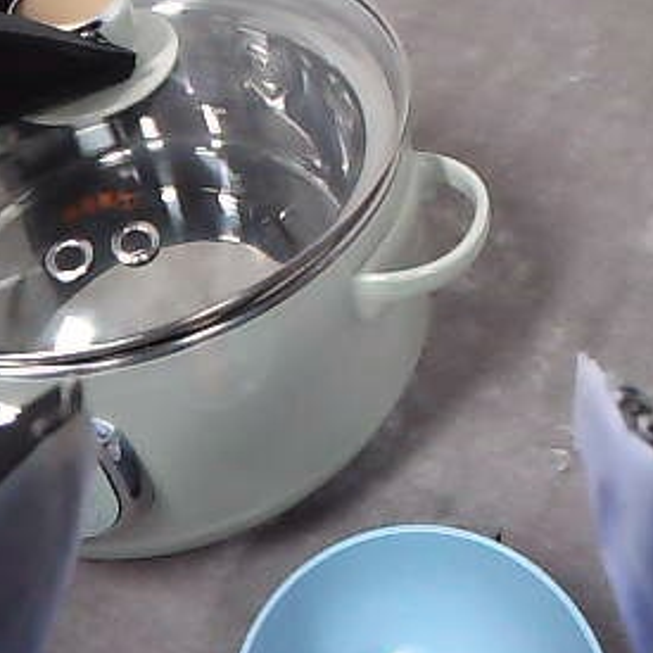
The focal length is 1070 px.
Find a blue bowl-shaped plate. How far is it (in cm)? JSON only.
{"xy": [430, 609], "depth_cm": 38.2}
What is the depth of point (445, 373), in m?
0.49
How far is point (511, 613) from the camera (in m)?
0.37
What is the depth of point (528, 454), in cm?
45.7
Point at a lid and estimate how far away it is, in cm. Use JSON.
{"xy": [67, 238], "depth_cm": 51.7}
